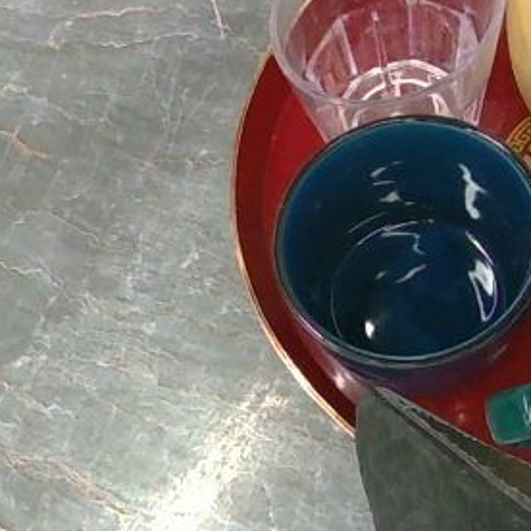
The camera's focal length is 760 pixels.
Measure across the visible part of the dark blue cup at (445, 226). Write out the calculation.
Physical size ~ 8.4 cm
Opposite edges: (372, 126), (515, 322)
Size in the image = sqrt((515 - 372)**2 + (322 - 126)**2) = 243 px
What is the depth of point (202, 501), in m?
0.338
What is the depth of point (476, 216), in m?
0.293
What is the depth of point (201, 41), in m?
0.413
